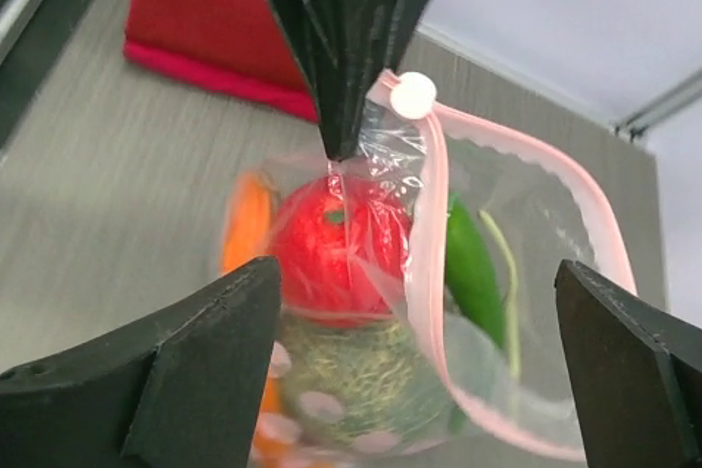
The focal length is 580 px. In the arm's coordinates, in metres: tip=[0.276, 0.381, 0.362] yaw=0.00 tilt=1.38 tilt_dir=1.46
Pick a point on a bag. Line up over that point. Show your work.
Bag: at (421, 247)
Going straight down, the gripper lands at: (179, 421)
Gap right in the picture: about 0.029 m
Gap up in the picture: about 0.032 m
Picture right, in the arm's axes = (cos(yaw), sin(yaw)) = (cos(0.00), sin(0.00)) = (1.000, 0.000)
Picture up, in the arm's axes = (-sin(yaw), cos(yaw)) = (0.000, 1.000)
Move = gap right * picture right + gap up * picture up = 0.029 * (1.000, 0.000) + 0.032 * (0.000, 1.000) = (0.029, 0.032) m
Target = tip + move = (0.276, 0.381) + (0.029, 0.032) = (0.305, 0.413) m
Distance to move = sqrt(0.029^2 + 0.032^2) = 0.043 m
Lined up to begin with (within 0.02 m)? 0.043 >= 0.02, so no
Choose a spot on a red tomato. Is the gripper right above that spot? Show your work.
Red tomato: at (343, 225)
Going straight down, the gripper lands at: (179, 421)
Gap right in the picture: about 0.016 m
Gap up in the picture: about 0.056 m
Picture right, in the arm's axes = (cos(yaw), sin(yaw)) = (cos(0.00), sin(0.00)) = (1.000, 0.000)
Picture up, in the arm's axes = (-sin(yaw), cos(yaw)) = (0.000, 1.000)
Move = gap right * picture right + gap up * picture up = 0.016 * (1.000, 0.000) + 0.056 * (0.000, 1.000) = (0.016, 0.056) m
Target = tip + move = (0.276, 0.381) + (0.016, 0.056) = (0.292, 0.437) m
Distance to move = sqrt(0.016^2 + 0.056^2) = 0.058 m
Lined up (within 0.02 m)? 0.058 >= 0.02, so no
